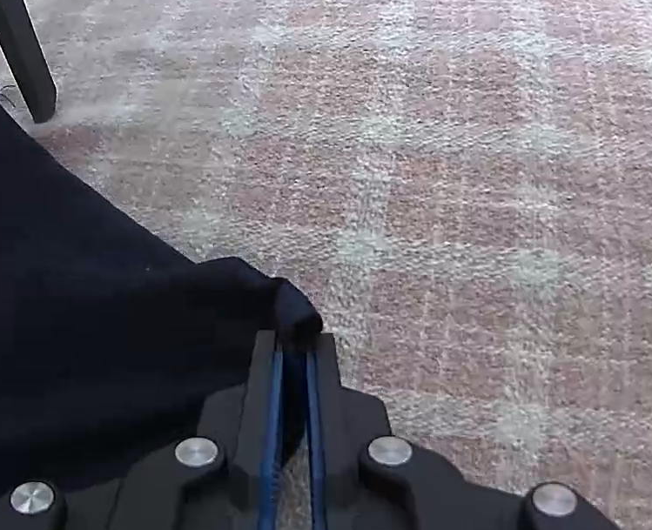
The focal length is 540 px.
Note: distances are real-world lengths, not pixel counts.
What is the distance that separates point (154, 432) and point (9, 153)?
12.6 cm

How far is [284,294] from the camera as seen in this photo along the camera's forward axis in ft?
0.456

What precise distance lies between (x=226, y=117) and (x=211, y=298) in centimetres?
6.6

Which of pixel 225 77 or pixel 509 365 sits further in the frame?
pixel 225 77

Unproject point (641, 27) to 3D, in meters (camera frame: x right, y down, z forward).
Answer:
(0.118, -0.083, 0.157)

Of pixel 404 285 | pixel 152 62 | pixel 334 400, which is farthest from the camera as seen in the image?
pixel 152 62

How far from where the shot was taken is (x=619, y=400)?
0.116 meters

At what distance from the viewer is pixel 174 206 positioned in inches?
6.42

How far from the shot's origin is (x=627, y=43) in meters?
0.156

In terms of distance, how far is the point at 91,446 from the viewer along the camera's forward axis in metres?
0.136

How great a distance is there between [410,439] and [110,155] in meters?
0.138

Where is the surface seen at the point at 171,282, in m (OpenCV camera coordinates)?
(-0.043, 0.005, 0.146)

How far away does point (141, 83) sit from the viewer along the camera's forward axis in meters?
0.190

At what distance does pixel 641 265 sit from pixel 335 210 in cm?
8.8

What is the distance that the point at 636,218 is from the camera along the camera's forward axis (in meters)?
0.133

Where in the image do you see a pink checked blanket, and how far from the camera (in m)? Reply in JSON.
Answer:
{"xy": [554, 193], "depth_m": 0.141}

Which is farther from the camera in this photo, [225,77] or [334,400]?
[225,77]

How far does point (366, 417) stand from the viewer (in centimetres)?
9.7
